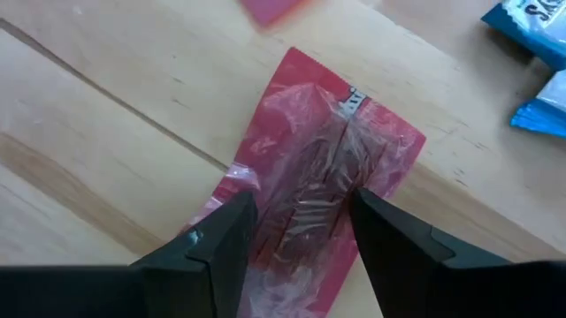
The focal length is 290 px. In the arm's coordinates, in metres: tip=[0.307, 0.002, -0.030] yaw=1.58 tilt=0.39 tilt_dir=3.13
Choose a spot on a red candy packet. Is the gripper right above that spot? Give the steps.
Red candy packet: at (327, 145)
Where the gripper would land: (310, 206)
Error right in the picture: about 0.004 m
Error up in the picture: about 0.022 m
Picture right, in the arm's axes = (cos(yaw), sin(yaw)) = (cos(1.58), sin(1.58)) = (-0.009, 1.000)
Picture up, in the arm's axes = (-sin(yaw), cos(yaw)) = (-1.000, -0.009)
Move = error right * picture right + error up * picture up = 0.004 * (-0.009, 1.000) + 0.022 * (-1.000, -0.009) = (-0.022, 0.004) m
Target = tip + move = (0.307, 0.002) + (-0.022, 0.004) = (0.285, 0.006) m
Length of the move = sqrt((-0.022)^2 + 0.004^2) = 0.022 m
Lined up (within 0.02 m)? 0.022 >= 0.02, so no
